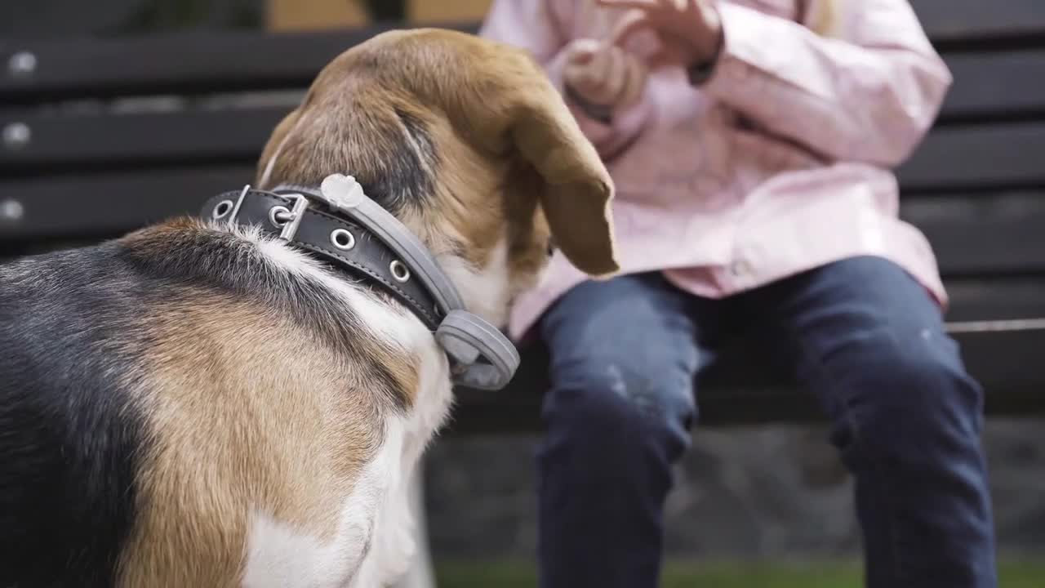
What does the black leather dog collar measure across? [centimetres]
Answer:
about 2.2 centimetres
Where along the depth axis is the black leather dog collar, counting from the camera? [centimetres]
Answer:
about 85.2 centimetres
